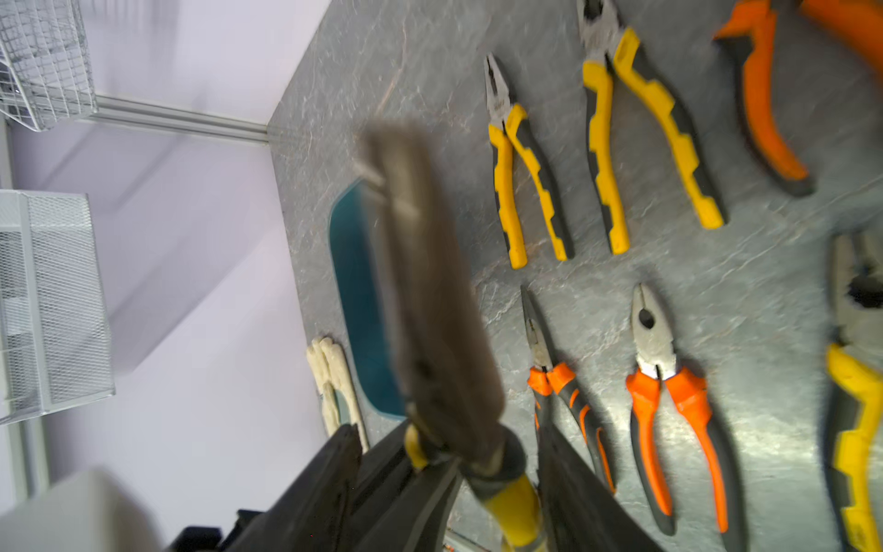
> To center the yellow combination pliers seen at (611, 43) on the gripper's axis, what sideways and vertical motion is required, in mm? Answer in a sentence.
In the gripper frame, pointing the fingers straight at the yellow combination pliers seen at (611, 43) calls for a shift of 108mm to the right and 120mm up.
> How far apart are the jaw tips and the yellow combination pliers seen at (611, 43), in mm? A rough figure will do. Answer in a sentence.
The separation between the fingertips and the yellow combination pliers seen at (611, 43) measures 242mm.
